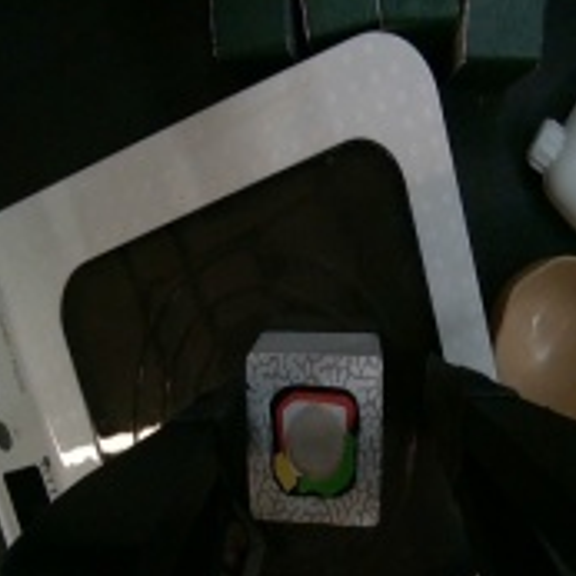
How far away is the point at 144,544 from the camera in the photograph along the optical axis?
0.242 feet

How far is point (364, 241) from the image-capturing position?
17.5 cm

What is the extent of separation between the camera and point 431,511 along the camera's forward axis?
17.9 cm

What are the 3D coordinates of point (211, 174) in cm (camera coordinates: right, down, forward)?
(-2.5, -2.8, 17.7)

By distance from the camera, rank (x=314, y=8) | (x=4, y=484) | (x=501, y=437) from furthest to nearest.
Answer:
(x=4, y=484), (x=314, y=8), (x=501, y=437)

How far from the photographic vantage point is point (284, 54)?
16.9 cm

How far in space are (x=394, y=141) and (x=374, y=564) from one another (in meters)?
0.112

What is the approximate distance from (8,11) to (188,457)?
18.0 cm

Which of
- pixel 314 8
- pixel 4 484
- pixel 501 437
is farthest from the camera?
pixel 4 484

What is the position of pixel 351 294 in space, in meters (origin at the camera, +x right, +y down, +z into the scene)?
(0.022, 0.002, 0.178)

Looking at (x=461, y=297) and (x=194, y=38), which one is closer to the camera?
(x=461, y=297)

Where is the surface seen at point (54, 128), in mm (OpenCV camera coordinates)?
(-92, -47, 212)

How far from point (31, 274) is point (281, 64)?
10.3cm

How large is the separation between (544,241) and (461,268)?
0.046 metres

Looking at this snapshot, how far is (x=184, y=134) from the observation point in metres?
0.177

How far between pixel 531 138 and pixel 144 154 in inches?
5.38

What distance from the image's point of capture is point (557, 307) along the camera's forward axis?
17.9cm

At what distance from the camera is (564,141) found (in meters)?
0.176

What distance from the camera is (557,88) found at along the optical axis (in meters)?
0.186

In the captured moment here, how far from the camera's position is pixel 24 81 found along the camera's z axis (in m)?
0.213

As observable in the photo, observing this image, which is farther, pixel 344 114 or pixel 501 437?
pixel 344 114

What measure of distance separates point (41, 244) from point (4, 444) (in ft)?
0.195

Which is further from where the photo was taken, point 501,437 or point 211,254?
point 211,254
